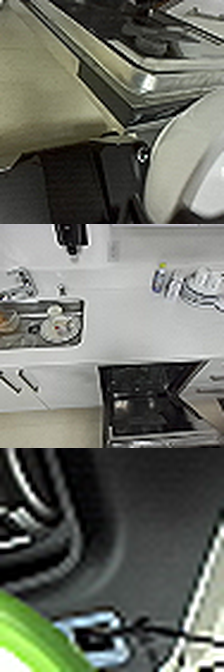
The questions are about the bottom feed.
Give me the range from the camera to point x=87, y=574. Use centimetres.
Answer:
about 43.4cm
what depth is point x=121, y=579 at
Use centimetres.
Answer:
about 42.7cm
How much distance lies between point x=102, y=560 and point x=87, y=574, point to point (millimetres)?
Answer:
about 21mm
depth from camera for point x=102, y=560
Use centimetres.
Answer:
about 42.9cm
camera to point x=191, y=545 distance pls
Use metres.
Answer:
about 0.409m
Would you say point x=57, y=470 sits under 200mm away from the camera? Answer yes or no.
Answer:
no
